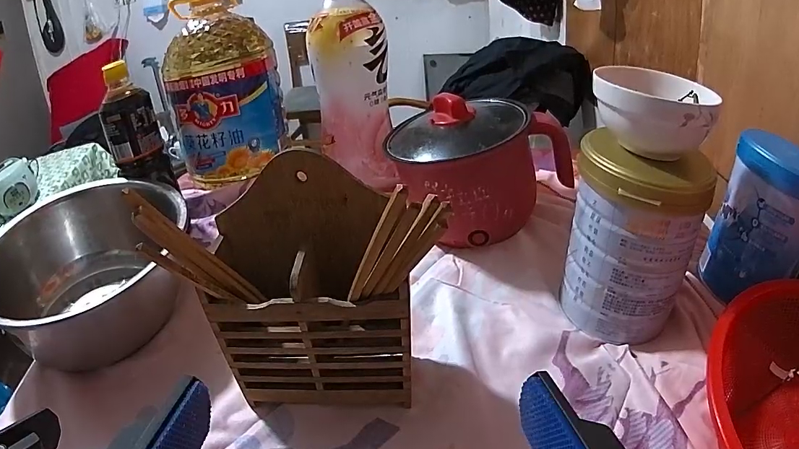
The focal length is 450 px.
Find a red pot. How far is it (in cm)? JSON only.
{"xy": [463, 151], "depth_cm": 42.1}
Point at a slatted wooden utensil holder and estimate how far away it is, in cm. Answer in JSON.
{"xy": [298, 233], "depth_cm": 32.2}
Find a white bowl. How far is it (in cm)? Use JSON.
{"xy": [644, 110], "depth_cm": 26.4}
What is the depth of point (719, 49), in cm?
43.9
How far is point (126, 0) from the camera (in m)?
2.148
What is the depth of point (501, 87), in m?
0.922
